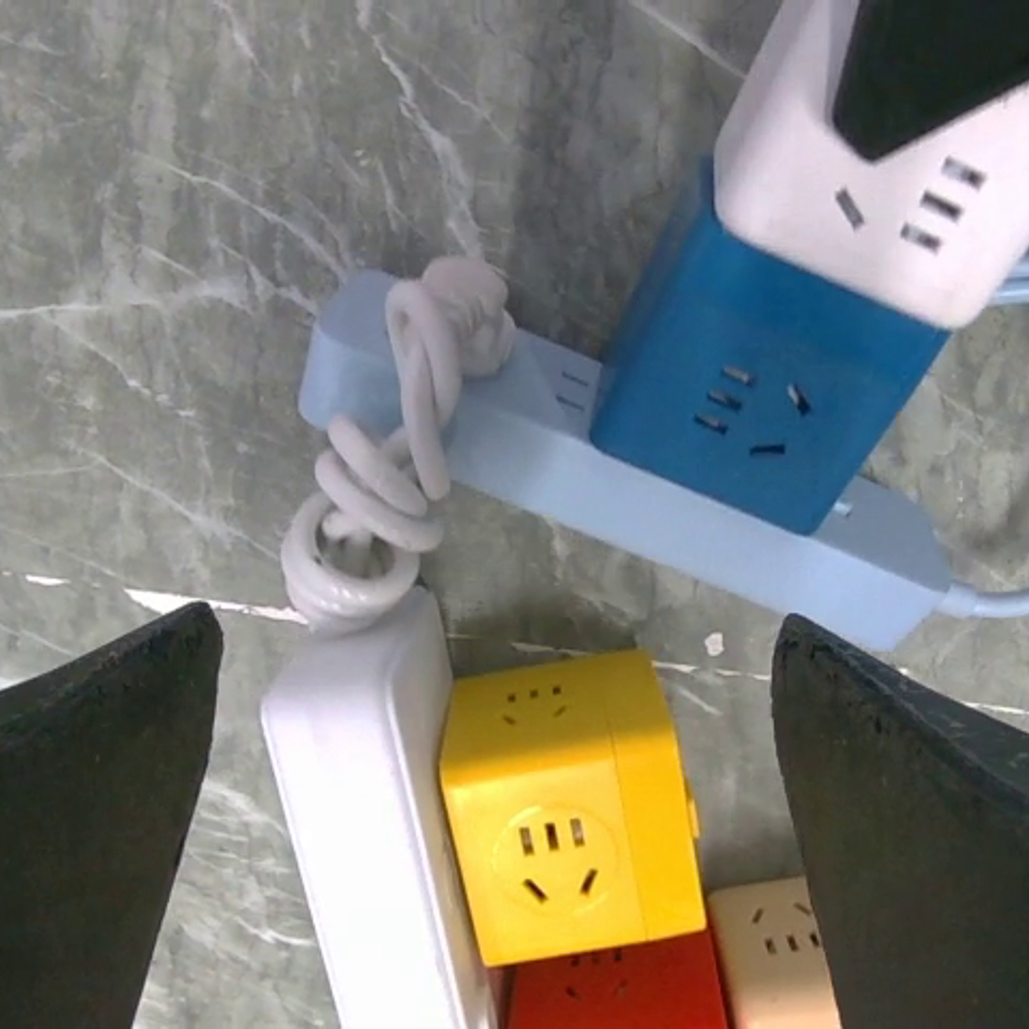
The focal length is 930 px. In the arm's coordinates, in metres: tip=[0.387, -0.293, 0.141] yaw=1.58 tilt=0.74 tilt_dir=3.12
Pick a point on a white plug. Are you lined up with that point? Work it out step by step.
White plug: at (912, 226)
Spot straight below the gripper: (504, 515)
Error right in the image ≈ 0.074 m
Error up in the image ≈ 0.067 m
Image right, in the arm's axes = (cos(yaw), sin(yaw)) = (cos(1.58), sin(1.58)) = (-0.009, 1.000)
Image up, in the arm's axes = (-sin(yaw), cos(yaw)) = (-1.000, -0.009)
Move = error right × image right + error up × image up = 0.074 × (-0.009, 1.000) + 0.067 × (-1.000, -0.009) = (-0.068, 0.073) m
New position = tip + move = (0.387, -0.293) + (-0.068, 0.073) = (0.319, -0.220) m
Length of the move = √((-0.068)² + 0.073²) = 0.100 m
Lined up (within 0.02 m)? 0.100 ≥ 0.02, so no
